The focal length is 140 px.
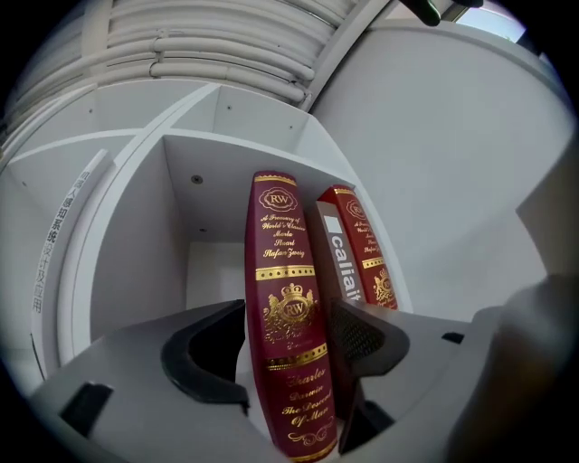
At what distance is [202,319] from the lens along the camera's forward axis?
52mm

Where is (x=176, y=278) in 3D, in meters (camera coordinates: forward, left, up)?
(0.174, 0.180, -0.075)

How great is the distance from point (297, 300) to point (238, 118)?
449mm

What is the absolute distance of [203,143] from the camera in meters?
0.11

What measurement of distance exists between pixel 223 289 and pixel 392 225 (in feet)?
1.65

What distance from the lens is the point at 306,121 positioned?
33.9 centimetres

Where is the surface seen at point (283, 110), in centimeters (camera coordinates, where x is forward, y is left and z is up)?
(30.9, 1.8, 34.0)

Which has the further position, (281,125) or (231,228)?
(281,125)

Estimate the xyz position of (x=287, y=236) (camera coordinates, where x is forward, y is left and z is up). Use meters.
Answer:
(0.122, 0.002, -0.004)

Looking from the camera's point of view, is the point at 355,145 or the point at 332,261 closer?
the point at 332,261

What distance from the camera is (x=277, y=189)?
132mm

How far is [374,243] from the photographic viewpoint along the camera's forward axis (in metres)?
0.14

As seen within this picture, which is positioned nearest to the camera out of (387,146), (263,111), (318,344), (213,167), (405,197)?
(318,344)

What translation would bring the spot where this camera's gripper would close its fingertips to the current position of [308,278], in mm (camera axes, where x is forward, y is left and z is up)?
(1, -7, 14)

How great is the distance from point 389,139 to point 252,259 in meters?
0.60

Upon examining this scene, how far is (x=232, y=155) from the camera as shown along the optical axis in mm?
127

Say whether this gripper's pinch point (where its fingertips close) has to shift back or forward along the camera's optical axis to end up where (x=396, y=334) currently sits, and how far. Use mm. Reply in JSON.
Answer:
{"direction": "back", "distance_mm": 74}

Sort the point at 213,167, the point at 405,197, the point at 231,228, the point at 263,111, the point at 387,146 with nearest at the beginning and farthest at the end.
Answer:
the point at 213,167 → the point at 231,228 → the point at 263,111 → the point at 405,197 → the point at 387,146

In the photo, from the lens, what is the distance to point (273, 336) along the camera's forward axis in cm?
7.7

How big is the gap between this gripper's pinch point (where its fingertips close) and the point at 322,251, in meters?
0.05

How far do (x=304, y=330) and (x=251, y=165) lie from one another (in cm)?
16.6

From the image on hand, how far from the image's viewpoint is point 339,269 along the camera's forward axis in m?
0.12

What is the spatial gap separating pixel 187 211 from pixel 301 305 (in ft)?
0.69

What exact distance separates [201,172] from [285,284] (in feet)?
0.50

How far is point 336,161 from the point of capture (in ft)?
0.79

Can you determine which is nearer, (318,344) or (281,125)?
(318,344)

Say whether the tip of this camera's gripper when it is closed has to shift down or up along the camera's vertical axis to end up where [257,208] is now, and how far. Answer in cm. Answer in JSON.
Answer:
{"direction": "up", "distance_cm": 7.5}
